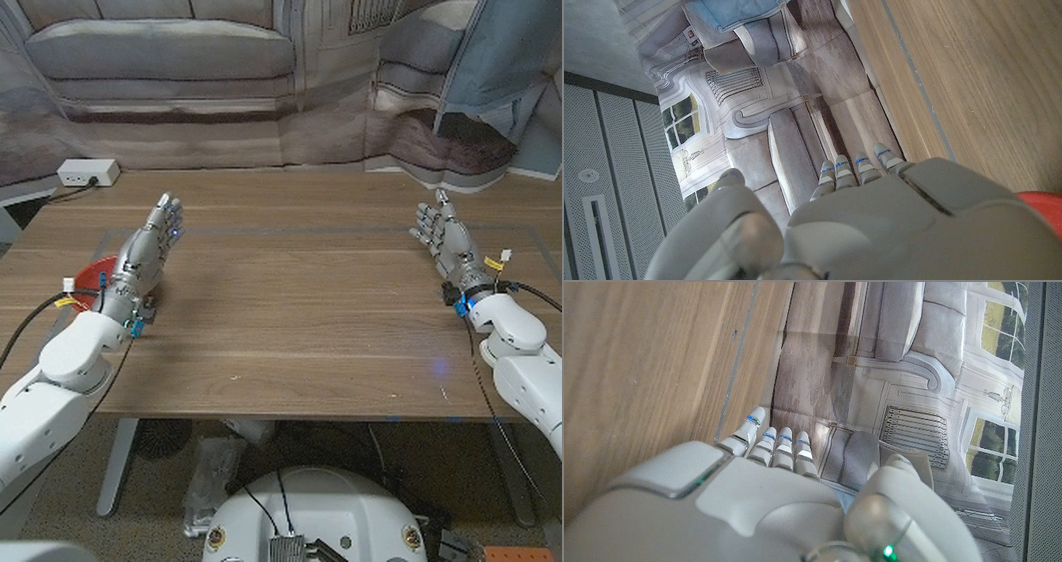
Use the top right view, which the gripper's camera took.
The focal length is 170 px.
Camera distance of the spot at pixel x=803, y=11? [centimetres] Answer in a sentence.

From the viewpoint of this photo, the spot at pixel x=803, y=11 is 64.7 cm away.

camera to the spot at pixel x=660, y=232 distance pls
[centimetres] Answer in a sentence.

Measured from the camera, the spot at pixel x=660, y=232 is 116.1 cm away.

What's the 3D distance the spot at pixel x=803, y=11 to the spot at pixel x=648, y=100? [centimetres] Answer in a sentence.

The Euclidean distance from the spot at pixel x=803, y=11 to the spot at pixel x=648, y=100 measures 155.6 cm.

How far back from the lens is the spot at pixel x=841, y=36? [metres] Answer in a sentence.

The camera sees the spot at pixel x=841, y=36 at a depth of 0.632 m.

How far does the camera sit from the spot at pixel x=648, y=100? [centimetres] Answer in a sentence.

The range from the camera to the spot at pixel x=648, y=100 is 144.9 cm.

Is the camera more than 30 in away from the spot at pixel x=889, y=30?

nope

